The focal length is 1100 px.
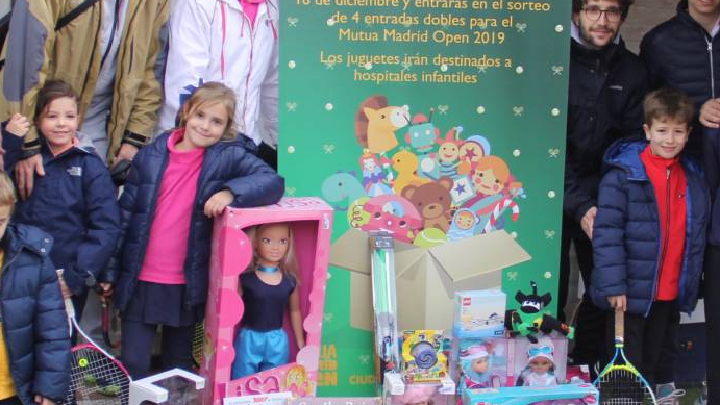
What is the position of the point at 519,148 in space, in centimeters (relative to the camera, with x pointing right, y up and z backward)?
(71, 24, -490)

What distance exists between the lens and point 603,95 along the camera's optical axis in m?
4.96

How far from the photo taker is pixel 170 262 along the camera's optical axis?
14.3 ft

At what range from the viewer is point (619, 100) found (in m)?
4.94

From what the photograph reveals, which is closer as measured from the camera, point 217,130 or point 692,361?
point 217,130

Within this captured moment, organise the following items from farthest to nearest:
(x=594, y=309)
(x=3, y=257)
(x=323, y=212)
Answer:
(x=594, y=309) > (x=323, y=212) > (x=3, y=257)

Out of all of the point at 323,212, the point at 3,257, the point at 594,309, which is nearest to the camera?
the point at 3,257

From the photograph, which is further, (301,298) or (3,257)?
(301,298)

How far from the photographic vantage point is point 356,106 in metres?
4.76

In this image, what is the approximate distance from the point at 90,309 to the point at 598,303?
215 centimetres

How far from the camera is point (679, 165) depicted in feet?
15.5

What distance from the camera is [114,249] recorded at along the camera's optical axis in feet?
14.1

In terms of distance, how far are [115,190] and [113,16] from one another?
74 cm

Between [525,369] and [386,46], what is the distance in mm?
1492

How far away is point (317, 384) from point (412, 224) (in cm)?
81

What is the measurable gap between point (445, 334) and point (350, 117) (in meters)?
1.02

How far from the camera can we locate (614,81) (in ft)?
16.2

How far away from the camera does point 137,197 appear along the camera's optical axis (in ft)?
14.2

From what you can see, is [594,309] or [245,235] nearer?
[245,235]

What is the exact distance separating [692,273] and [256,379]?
1.92m

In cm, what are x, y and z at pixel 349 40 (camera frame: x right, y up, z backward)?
(-4, 70, -473)

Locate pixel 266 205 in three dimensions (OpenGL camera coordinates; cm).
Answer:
(-37, -1, -436)

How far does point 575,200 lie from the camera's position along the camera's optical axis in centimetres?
499
